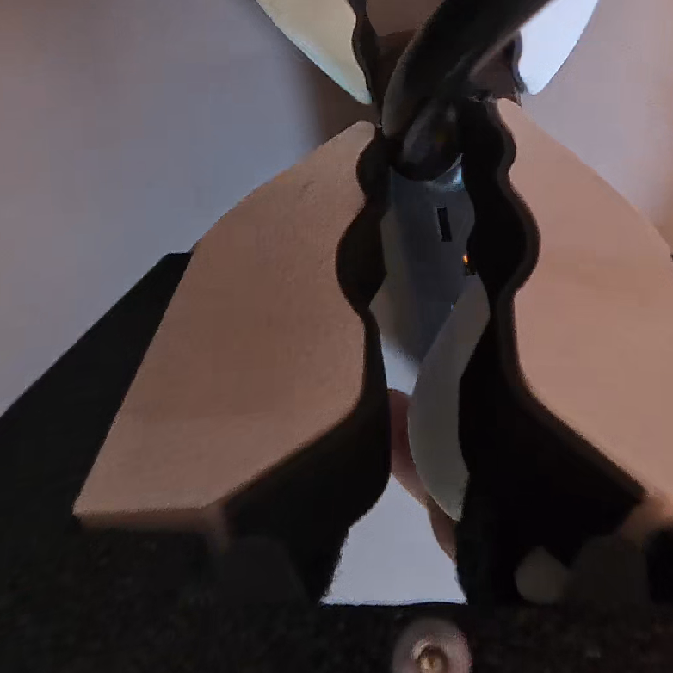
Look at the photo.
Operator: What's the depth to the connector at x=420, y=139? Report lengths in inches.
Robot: 4.2
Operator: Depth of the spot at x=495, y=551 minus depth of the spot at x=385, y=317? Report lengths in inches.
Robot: -5.2
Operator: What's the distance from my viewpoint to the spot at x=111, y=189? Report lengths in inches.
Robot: 9.6
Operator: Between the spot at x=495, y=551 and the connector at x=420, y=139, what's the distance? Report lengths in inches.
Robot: 2.4
